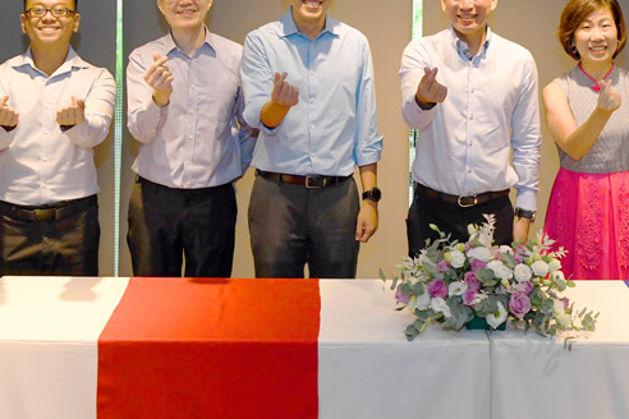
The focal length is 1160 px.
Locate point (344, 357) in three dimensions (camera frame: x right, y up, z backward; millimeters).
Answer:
(85, -415, -3258)

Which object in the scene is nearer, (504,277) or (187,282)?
(504,277)

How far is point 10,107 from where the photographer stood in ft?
13.8

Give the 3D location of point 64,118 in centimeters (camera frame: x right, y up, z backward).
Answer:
(-86, 32, -409)

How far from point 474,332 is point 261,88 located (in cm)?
154

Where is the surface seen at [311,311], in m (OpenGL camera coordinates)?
(-0.01, -0.31, -3.56)

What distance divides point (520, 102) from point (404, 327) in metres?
1.47

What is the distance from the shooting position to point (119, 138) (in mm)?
5869

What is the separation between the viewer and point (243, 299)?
3.69 metres

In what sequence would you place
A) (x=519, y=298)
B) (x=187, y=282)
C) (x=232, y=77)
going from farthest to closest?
(x=232, y=77)
(x=187, y=282)
(x=519, y=298)

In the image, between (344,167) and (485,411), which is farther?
(344,167)

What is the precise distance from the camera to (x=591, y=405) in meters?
3.24

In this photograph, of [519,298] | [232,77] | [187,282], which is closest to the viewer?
[519,298]

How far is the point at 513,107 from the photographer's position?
4.54 m

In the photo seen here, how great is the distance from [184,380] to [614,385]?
3.97 ft

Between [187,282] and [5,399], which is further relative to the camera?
[187,282]

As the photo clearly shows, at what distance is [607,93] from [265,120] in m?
1.26

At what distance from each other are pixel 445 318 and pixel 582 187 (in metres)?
1.41

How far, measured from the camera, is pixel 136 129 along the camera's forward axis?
4442mm

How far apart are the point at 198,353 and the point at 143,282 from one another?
0.69 meters

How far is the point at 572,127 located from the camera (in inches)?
176

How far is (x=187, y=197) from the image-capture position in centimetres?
457

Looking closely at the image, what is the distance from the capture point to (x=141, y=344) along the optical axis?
3266 mm
